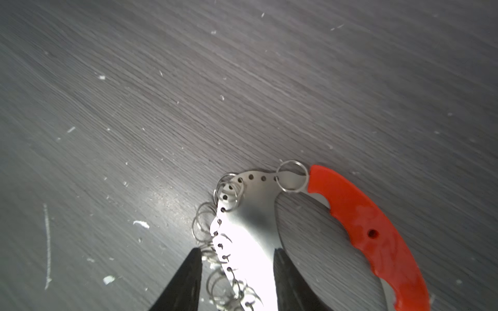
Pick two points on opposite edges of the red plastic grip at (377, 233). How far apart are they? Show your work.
True span ≈ 2.8 cm
Edges: (357, 248), (391, 223)
Span in pixels = √((391 − 357)² + (248 − 223)²) = 42 px
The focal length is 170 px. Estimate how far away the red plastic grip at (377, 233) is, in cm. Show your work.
Distance from the camera = focal length × true span / span in pixels = 170 × 2.8 / 42 = 11.3 cm
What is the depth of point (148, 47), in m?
0.152
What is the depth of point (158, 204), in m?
0.150
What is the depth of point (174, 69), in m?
0.148
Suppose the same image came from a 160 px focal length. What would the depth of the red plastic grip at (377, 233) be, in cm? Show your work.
Distance from the camera = focal length × true span / span in pixels = 160 × 2.8 / 42 = 10.7 cm
